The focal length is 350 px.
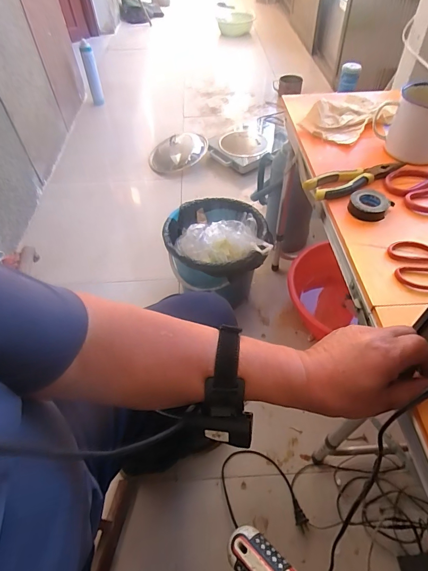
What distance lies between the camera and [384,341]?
1.025ft

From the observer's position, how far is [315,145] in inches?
25.39

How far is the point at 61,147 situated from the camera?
5.833 feet

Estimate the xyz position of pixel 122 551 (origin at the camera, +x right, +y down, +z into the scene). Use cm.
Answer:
(-18.3, 52.9, 68.9)

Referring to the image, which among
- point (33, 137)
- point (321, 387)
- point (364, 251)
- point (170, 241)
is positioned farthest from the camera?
point (33, 137)

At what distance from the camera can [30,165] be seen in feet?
4.57

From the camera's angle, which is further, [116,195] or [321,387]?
[116,195]

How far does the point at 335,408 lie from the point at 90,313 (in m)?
0.23

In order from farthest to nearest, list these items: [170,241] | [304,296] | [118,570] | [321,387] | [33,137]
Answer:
[33,137] → [304,296] → [170,241] → [118,570] → [321,387]

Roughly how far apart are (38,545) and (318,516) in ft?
2.10

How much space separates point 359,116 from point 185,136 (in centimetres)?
103.6

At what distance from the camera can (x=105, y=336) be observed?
0.947ft

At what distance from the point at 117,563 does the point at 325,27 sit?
2.63m

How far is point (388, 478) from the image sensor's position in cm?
74.9

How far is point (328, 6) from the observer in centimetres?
196.9

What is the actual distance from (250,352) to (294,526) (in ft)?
1.90

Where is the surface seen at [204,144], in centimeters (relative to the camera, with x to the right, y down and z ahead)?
(-4.2, -64.1, 157.6)

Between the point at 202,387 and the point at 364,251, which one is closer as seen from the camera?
the point at 202,387

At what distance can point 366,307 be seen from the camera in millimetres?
413

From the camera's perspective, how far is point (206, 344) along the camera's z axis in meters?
0.32

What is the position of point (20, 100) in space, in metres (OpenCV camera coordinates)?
(-0.782, -0.745, 1.395)

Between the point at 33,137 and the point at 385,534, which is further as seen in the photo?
the point at 33,137

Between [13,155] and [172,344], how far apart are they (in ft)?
4.38
